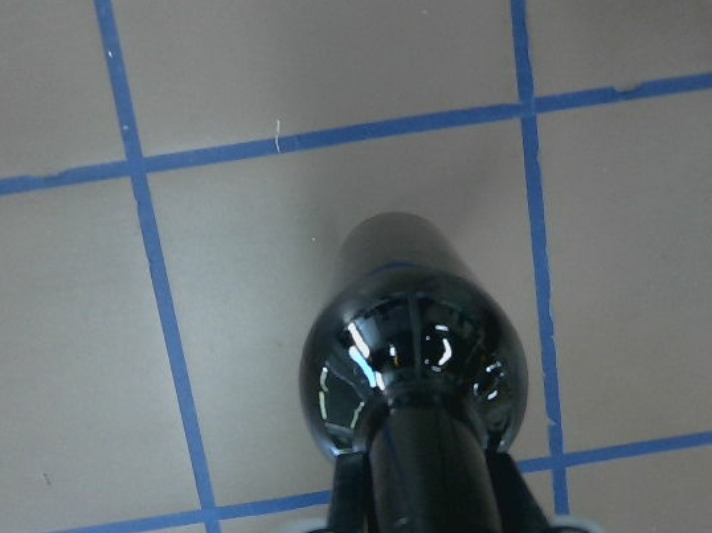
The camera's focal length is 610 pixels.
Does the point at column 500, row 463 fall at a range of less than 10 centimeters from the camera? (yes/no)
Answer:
no
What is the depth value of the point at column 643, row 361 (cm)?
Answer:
40.1 centimeters
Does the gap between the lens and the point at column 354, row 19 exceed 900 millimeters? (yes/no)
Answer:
no
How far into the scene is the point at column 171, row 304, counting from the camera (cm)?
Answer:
39.5 centimeters
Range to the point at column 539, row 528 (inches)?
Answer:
4.7 inches
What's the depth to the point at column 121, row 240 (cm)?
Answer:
38.7 centimeters
